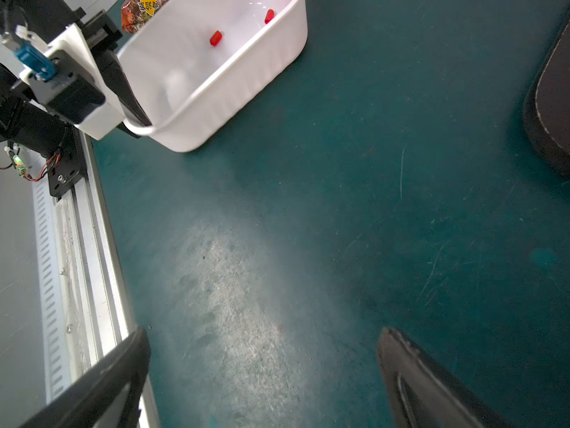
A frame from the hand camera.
From the viewpoint of this photo, the white storage box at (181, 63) is 0.364 metres away.
Lining up the fingers on the white storage box means moving them 0.121 metres left and 0.110 metres up.
